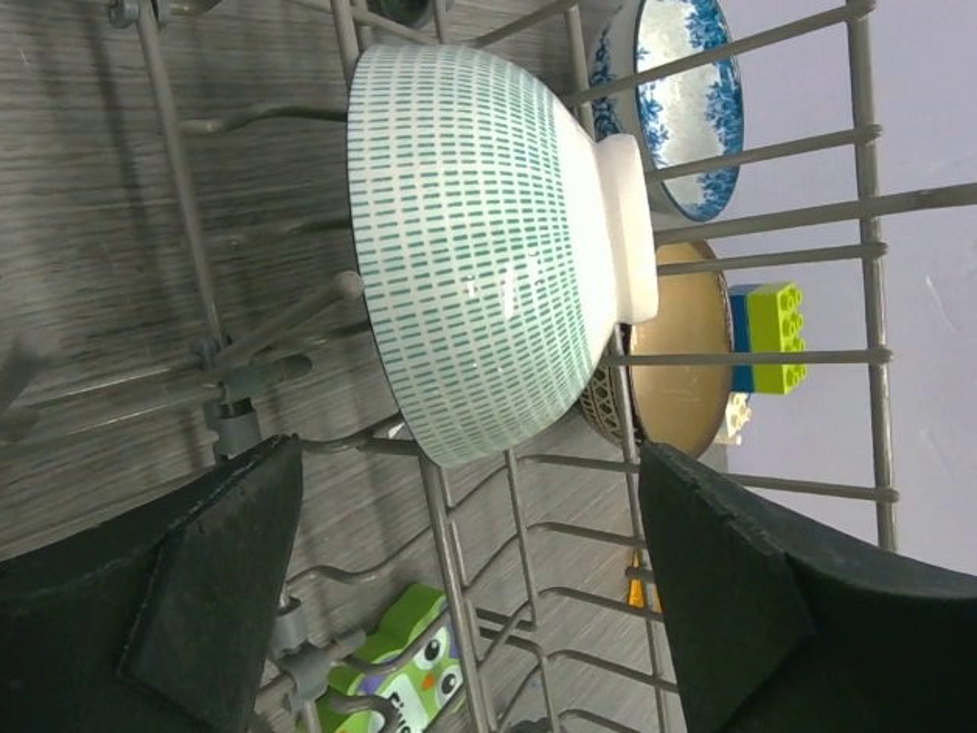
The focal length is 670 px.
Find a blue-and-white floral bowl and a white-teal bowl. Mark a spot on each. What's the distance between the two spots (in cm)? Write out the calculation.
Blue-and-white floral bowl: pixel (684, 112), depth ≈ 37.5 cm
White-teal bowl: pixel (500, 205), depth ≈ 13.7 cm
Offset in the image plane ≈ 15.9 cm
Depth offset = 37.5 − 13.7 = 23.8 cm
Total distance = √(offset in the image plane² + depth offset²) = √(15.9² + 23.8²) = 28.6 cm
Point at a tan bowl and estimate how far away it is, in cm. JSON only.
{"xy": [679, 395], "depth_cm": 35.8}
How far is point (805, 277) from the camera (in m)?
0.47
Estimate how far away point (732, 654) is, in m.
0.09
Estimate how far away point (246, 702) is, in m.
0.11
